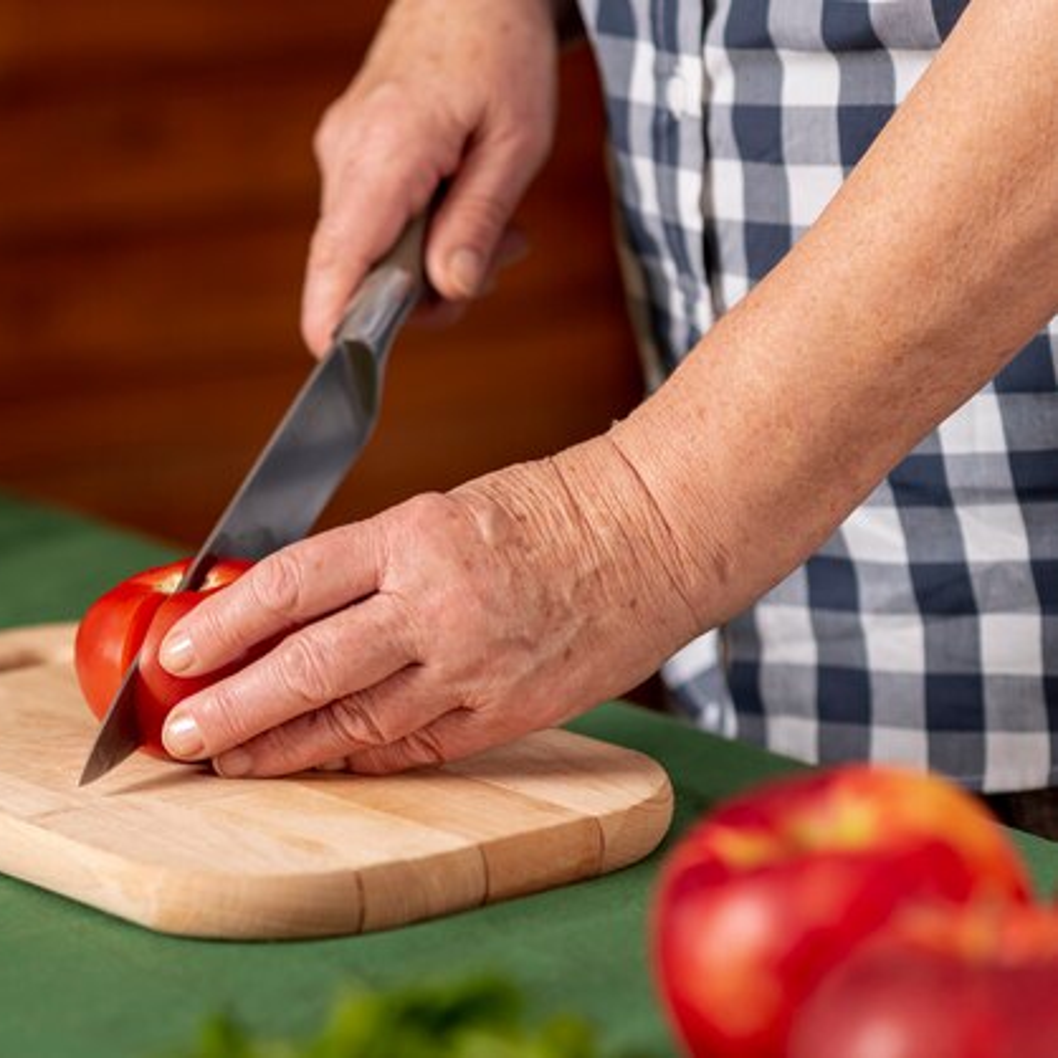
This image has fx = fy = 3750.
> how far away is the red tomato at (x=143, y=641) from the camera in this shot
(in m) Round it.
1.12 m
